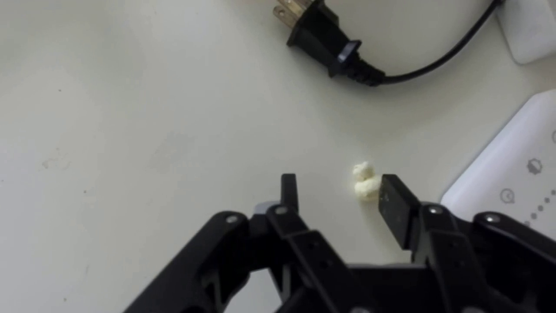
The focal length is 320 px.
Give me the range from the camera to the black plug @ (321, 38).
~170 millimeters.
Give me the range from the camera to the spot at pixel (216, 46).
~186 millimeters.
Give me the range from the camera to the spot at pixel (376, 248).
~185 millimeters.
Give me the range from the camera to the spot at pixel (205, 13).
~187 millimeters.
